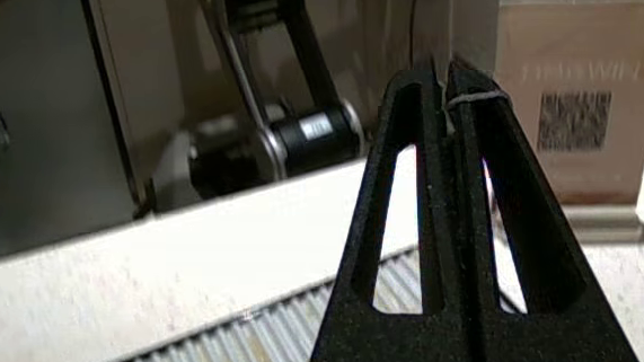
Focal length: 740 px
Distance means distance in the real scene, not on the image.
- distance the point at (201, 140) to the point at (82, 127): 0.3 metres
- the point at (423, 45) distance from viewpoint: 1.7 metres
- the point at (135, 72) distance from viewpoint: 1.8 metres
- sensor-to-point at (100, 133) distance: 1.8 metres
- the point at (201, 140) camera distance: 1.7 metres
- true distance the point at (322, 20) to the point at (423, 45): 0.3 metres
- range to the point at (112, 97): 1.8 metres
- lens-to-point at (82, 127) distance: 1.8 metres
